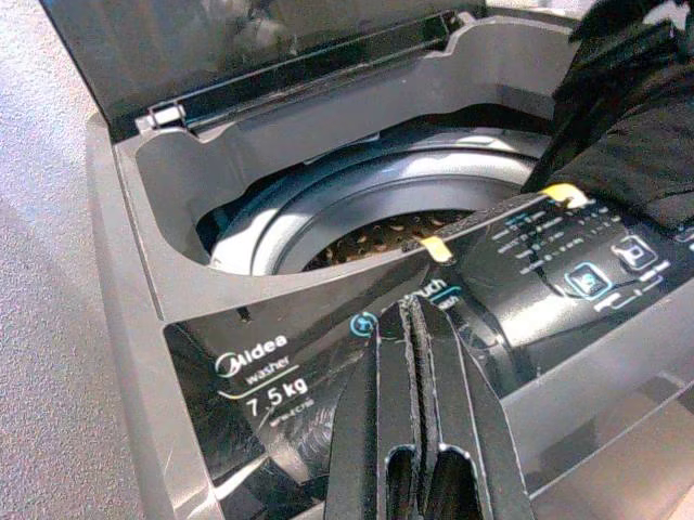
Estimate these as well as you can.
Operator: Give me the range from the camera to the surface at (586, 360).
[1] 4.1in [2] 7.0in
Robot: 2
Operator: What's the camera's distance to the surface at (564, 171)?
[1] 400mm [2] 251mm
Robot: 2
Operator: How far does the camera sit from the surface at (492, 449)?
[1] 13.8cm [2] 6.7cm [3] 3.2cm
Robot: 2
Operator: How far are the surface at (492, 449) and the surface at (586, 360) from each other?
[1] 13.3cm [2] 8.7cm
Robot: 1
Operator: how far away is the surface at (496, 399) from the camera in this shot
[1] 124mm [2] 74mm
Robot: 2
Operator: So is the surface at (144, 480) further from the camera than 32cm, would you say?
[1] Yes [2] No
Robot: 2
